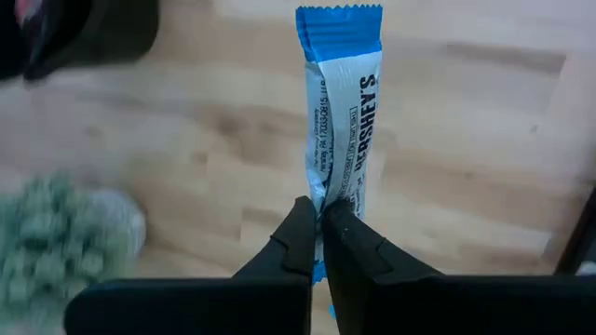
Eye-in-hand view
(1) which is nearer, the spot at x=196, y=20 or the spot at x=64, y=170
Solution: spot at x=196, y=20
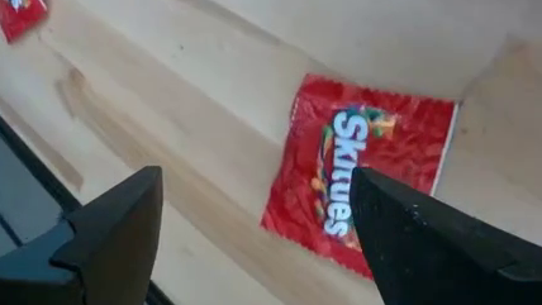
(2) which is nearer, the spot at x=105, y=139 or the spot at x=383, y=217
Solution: spot at x=383, y=217
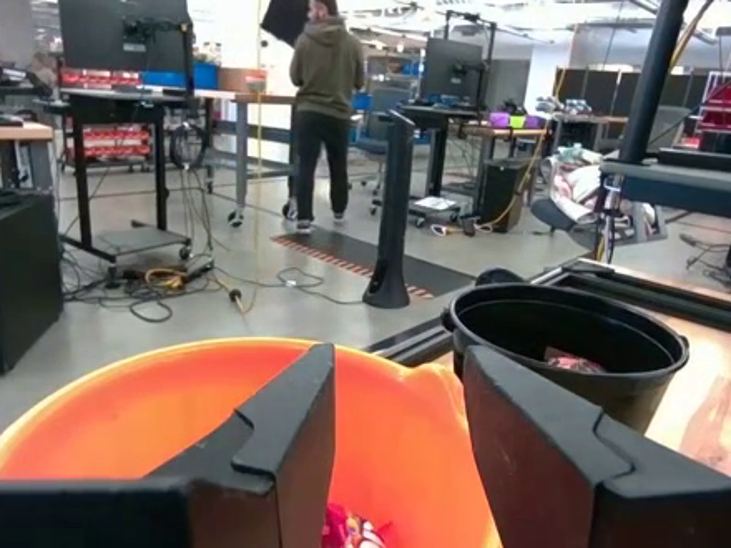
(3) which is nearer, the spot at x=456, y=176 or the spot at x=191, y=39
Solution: spot at x=191, y=39
